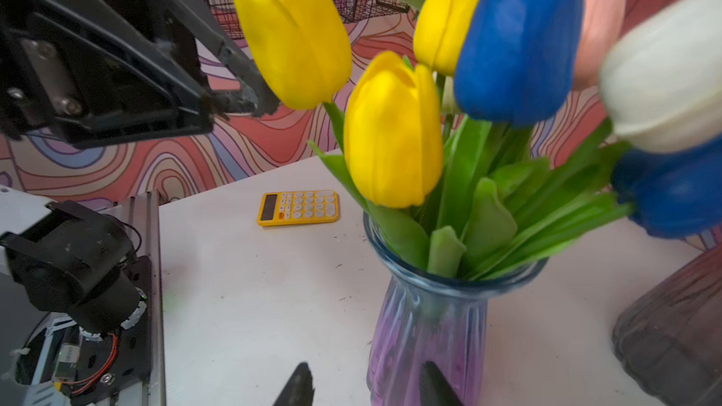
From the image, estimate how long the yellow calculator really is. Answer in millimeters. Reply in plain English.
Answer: I'd put the yellow calculator at 141 millimetres.
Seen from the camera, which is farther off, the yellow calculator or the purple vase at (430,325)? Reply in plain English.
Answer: Probably the yellow calculator.
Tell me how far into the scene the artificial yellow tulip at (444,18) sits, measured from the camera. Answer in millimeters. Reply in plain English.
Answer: The artificial yellow tulip at (444,18) sits about 115 millimetres away.
